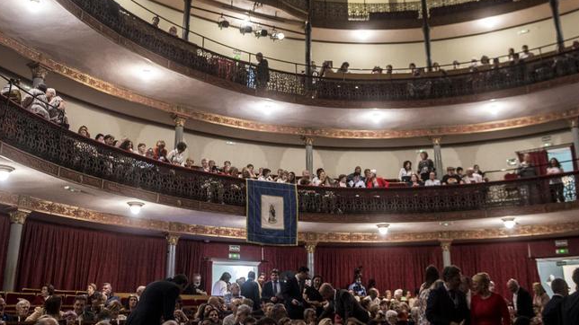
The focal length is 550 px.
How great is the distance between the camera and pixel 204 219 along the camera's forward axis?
49.6ft

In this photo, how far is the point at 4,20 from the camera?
11952mm

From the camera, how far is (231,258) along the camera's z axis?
17.3 meters

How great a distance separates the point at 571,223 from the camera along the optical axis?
1592 cm

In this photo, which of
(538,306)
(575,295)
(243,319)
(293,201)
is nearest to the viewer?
(575,295)

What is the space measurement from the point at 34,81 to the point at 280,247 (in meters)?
8.76

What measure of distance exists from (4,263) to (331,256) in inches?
375

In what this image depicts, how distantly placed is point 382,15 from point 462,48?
3417 mm

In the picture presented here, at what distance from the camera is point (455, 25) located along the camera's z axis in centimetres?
2080

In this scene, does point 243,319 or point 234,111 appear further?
point 234,111

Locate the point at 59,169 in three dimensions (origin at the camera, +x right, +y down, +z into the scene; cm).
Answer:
(-449, 13, 1096)

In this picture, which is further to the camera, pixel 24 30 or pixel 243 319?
pixel 24 30

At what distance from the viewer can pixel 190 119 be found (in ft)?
56.2

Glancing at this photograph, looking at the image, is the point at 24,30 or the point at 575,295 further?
the point at 24,30

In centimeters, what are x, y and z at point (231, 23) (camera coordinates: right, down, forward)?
(-212, -510, 2009)

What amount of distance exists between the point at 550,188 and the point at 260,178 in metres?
8.18

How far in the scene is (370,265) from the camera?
1824 centimetres

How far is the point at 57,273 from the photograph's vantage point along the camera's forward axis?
14.1m

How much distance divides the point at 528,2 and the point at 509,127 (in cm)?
492

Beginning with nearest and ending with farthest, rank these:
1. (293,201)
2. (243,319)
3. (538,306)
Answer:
(243,319) → (538,306) → (293,201)

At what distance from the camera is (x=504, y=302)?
5886mm

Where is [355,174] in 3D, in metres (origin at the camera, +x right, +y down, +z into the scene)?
(2.09, 0.38, 17.26)

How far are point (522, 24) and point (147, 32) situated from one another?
14.0m
